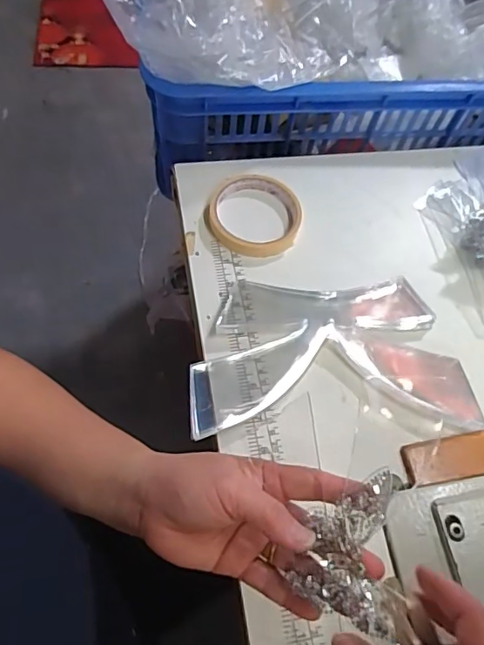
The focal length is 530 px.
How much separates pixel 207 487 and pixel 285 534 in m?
0.051

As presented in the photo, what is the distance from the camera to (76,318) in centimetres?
129.2

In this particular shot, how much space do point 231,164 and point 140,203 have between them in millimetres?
906

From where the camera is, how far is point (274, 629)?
0.360 metres

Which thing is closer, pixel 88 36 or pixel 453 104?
pixel 453 104

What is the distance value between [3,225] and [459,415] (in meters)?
1.271

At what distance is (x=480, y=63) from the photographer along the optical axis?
23.46 inches

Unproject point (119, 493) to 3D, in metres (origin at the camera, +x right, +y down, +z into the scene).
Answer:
(-0.076, 0.107, 0.327)

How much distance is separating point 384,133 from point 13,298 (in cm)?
102.5

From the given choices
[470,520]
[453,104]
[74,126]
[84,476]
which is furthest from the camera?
[74,126]

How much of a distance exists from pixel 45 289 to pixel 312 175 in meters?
0.957

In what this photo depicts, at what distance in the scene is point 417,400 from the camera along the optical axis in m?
0.443

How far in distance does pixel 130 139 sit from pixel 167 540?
135.5cm

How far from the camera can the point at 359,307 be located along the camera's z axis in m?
0.465

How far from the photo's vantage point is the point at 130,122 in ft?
4.975

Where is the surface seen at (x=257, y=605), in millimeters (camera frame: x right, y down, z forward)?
(10, 194, 363)

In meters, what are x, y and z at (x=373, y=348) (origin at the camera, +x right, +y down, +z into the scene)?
(0.113, 0.022, 0.457)

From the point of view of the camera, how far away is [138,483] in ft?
1.057

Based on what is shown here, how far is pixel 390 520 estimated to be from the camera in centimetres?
40.5

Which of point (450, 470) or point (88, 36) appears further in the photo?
point (88, 36)

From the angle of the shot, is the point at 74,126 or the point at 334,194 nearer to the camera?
the point at 334,194

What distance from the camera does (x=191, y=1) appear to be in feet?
1.726

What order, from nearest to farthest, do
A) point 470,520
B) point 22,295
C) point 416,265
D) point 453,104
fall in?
point 470,520 → point 416,265 → point 453,104 → point 22,295
